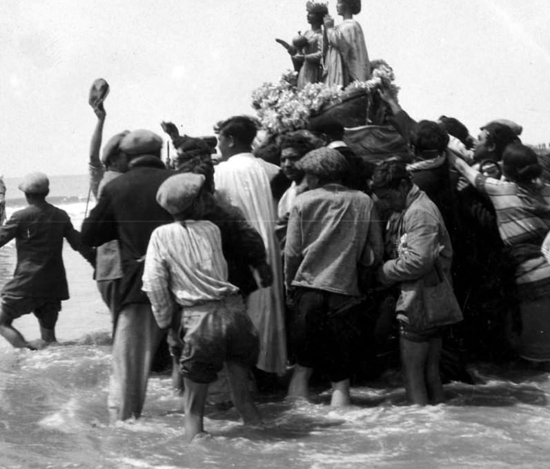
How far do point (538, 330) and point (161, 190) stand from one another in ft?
9.62

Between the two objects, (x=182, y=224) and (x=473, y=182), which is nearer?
(x=182, y=224)

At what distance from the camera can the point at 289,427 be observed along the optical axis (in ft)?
17.5

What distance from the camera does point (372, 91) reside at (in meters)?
7.30

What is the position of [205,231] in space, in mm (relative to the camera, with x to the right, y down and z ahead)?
(-387, -19, 4935)

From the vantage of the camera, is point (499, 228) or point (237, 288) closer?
point (237, 288)

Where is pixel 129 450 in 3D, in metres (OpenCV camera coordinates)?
(-0.81, 1.19, 4.89)

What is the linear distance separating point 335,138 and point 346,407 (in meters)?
2.02

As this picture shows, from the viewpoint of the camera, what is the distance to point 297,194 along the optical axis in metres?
6.08

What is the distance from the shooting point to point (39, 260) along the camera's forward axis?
710 centimetres

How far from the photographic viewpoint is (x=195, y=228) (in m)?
4.91

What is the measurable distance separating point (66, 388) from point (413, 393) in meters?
2.56

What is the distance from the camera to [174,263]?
482 cm

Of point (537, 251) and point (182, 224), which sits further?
point (537, 251)

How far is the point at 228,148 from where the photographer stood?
5947 millimetres

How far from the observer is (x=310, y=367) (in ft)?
19.0

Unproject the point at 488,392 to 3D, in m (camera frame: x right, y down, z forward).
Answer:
(1.47, 1.09, 6.11)

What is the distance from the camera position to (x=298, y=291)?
18.5 ft

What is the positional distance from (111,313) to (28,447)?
0.93m

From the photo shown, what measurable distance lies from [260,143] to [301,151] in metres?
1.03

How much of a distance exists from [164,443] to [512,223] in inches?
111
